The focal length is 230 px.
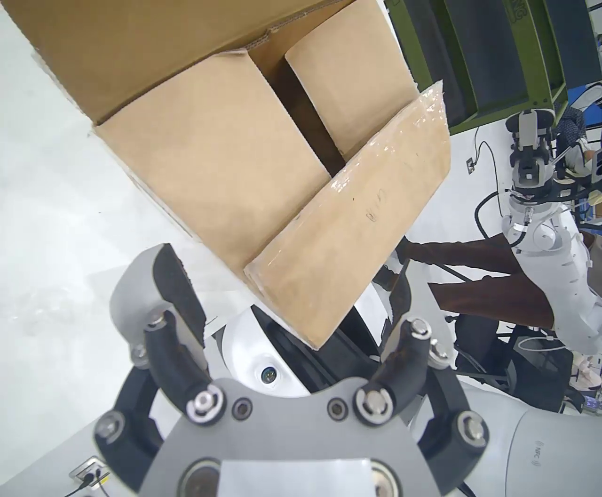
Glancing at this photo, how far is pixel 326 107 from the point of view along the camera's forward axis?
249mm

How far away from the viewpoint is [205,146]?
0.15 m

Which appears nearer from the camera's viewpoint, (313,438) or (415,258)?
(313,438)

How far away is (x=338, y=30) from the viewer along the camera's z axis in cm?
22.4

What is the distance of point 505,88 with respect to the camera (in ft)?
2.90

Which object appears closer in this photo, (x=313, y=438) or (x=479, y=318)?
(x=313, y=438)

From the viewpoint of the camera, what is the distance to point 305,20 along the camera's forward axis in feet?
0.62

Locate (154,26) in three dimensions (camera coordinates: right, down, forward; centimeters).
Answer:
(-7.4, -12.1, 11.0)

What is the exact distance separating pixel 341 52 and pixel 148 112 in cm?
21.4

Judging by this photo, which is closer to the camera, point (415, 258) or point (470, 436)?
point (470, 436)

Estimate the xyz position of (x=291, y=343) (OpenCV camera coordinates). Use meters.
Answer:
(0.000, 0.331, 0.794)

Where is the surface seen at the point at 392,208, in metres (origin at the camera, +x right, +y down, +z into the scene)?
(0.105, -0.044, 0.234)

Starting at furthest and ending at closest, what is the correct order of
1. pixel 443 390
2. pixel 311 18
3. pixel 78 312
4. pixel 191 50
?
pixel 78 312
pixel 311 18
pixel 191 50
pixel 443 390

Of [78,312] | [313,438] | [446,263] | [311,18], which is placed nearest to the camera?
[313,438]

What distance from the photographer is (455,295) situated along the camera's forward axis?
100.5 centimetres

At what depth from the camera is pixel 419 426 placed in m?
0.46

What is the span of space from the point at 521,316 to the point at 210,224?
110.1cm

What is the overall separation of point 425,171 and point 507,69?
3.865ft

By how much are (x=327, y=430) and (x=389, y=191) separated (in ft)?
0.73

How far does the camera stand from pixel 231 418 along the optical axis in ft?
0.17

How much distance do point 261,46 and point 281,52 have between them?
0.157ft

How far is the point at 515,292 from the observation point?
779mm

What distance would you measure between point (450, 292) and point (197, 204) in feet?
4.00
